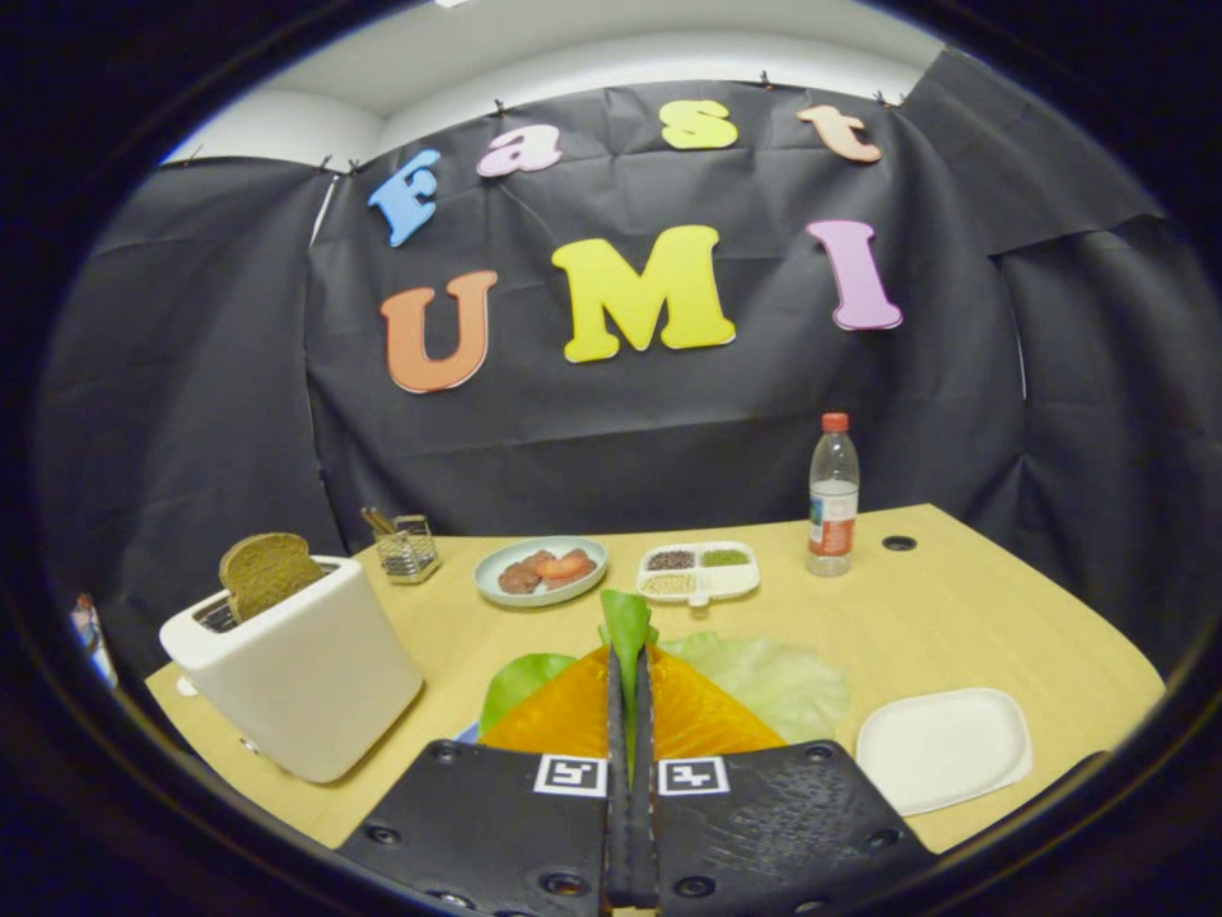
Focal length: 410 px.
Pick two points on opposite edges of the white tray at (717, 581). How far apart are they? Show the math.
Actual size ≈ 16.2 cm
Opposite edges: (637, 574), (759, 574)
Size in pixels = 759 - 637 = 122 px
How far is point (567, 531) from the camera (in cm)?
86.0
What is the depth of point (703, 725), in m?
0.08
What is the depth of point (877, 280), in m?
0.69
